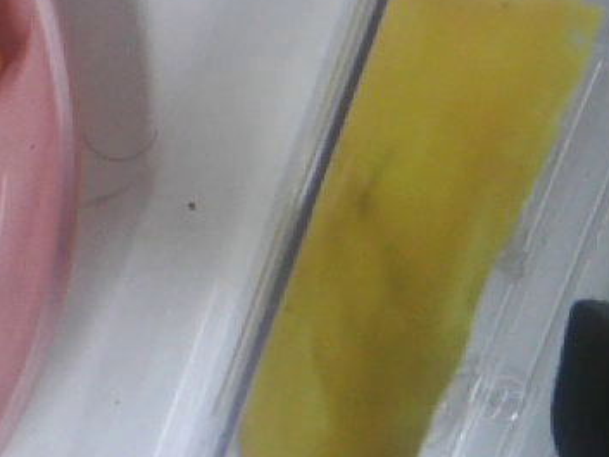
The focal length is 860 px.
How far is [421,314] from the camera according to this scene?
0.102 meters

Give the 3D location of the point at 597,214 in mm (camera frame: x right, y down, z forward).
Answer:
(62, -3, 190)

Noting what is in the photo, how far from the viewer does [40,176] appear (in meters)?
0.163

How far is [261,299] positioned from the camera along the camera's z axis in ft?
0.611

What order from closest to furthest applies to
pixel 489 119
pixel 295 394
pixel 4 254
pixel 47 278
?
pixel 489 119 < pixel 295 394 < pixel 47 278 < pixel 4 254

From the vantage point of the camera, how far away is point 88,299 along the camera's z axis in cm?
18.2

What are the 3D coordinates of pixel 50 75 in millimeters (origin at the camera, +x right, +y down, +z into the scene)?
(-42, -25, 139)

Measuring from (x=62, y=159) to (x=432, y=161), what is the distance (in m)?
0.068

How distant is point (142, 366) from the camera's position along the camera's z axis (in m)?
0.187

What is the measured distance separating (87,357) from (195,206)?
1.58 inches

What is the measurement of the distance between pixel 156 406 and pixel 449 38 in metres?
0.114

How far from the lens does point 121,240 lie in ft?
0.589

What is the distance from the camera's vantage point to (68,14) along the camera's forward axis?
0.167 metres

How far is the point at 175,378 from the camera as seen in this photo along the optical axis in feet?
0.619

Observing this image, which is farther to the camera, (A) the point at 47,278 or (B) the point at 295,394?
(A) the point at 47,278

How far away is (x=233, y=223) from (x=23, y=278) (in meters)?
0.044

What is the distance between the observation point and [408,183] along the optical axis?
0.357ft

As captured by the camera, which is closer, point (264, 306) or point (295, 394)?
point (295, 394)

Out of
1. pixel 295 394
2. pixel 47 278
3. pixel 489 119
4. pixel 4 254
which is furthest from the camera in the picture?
pixel 4 254

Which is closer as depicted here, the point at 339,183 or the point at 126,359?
the point at 339,183

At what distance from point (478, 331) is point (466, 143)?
0.100m

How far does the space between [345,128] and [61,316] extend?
0.085 metres

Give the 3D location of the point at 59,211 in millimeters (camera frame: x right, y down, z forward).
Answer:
(-42, -3, 146)
